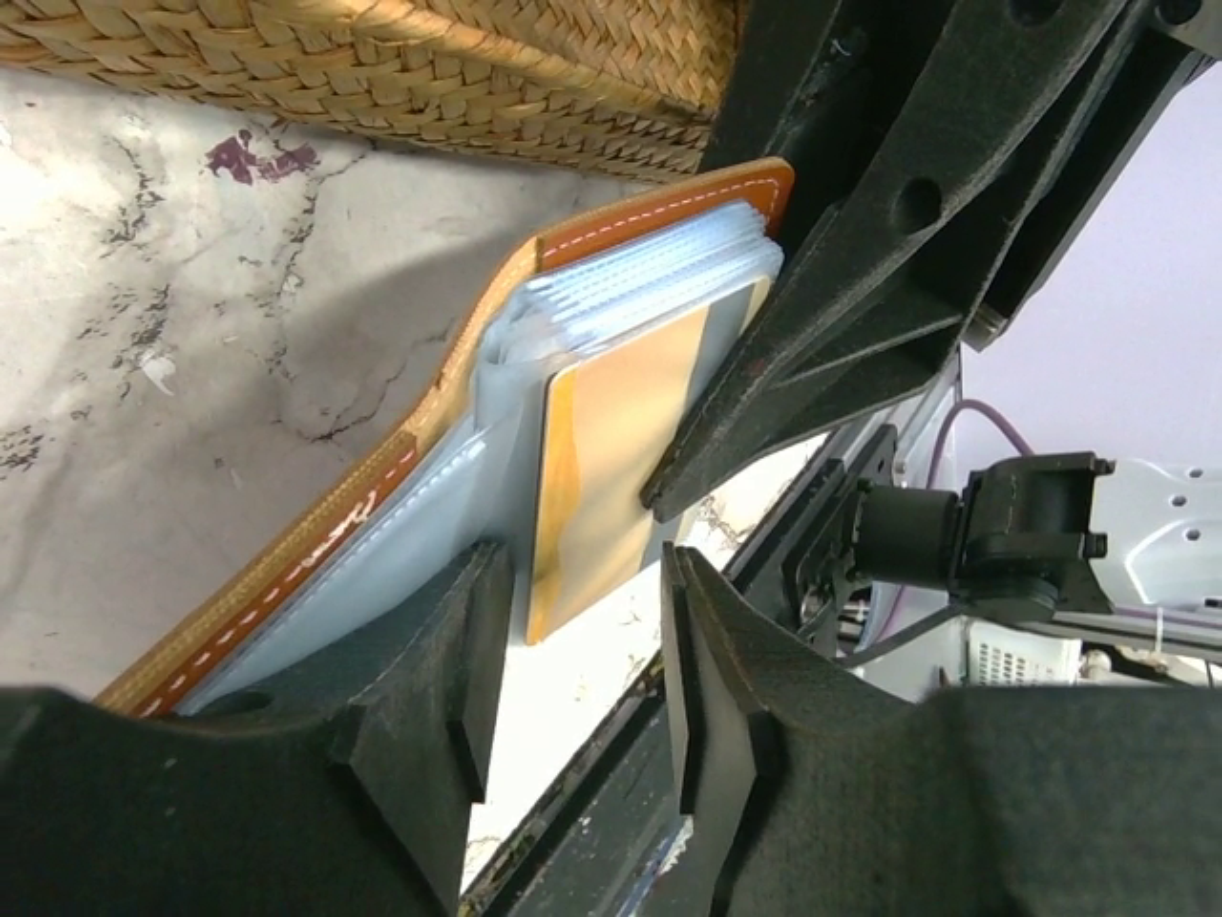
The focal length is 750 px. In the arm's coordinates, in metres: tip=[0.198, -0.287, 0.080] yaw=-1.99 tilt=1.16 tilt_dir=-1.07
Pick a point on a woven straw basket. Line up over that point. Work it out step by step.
Woven straw basket: pixel (587, 85)
Spot straight below the gripper: (566, 560)
Offset right in the image ≈ 0.006 m
Offset up in the image ≈ 0.096 m
Image right, in the arm's axes = (cos(yaw), sin(yaw)) = (cos(-1.99), sin(-1.99)) = (-0.407, -0.913)
Image up, in the arm's axes = (-sin(yaw), cos(yaw)) = (0.913, -0.407)
Move = offset right × image right + offset up × image up = 0.006 × (-0.407, -0.913) + 0.096 × (0.913, -0.407) = (0.085, -0.045) m
Goal = tip + move = (0.198, -0.287) + (0.085, -0.045) = (0.283, -0.332) m
Length of the move = √(0.085² + (-0.045)²) = 0.096 m
Lined up before the move (within 0.02 m)? 0.096 ≥ 0.02, so no
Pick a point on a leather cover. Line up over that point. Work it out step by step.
Leather cover: pixel (252, 597)
Spot straight below the gripper: (566, 560)
Offset right in the image ≈ -0.073 m
Offset up in the image ≈ 0.008 m, after correcting for the viewing angle (in raw pixels, the point is below the landing spot)
Image right, in the arm's axes = (cos(yaw), sin(yaw)) = (cos(-1.99), sin(-1.99)) = (-0.407, -0.913)
Image up, in the arm's axes = (-sin(yaw), cos(yaw)) = (0.913, -0.407)
Move = offset right × image right + offset up × image up = -0.073 × (-0.407, -0.913) + 0.008 × (0.913, -0.407) = (0.037, 0.063) m
Goal = tip + move = (0.198, -0.287) + (0.037, 0.063) = (0.235, -0.224) m
Length of the move = √(0.037² + 0.063²) = 0.073 m
Lined up before the move (within 0.02 m)? 0.073 ≥ 0.02, so no
